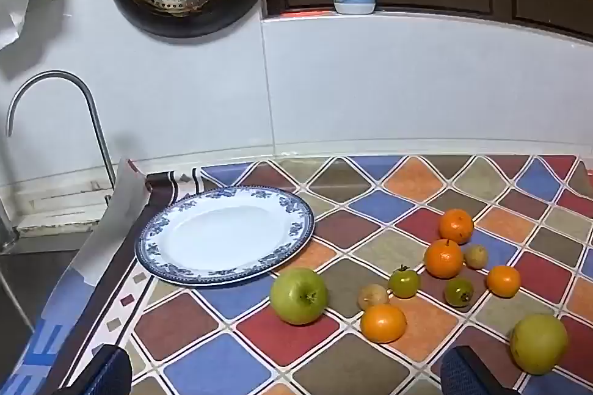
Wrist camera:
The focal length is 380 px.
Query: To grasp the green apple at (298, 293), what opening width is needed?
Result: Best guess: 4.9 centimeters.
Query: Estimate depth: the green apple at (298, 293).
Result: Looks like 30.8 centimeters.
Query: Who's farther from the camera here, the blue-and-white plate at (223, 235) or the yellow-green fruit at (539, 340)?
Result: The blue-and-white plate, it's more distant.
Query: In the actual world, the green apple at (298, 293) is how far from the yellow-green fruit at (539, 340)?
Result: Somewhere around 20.2 centimeters.
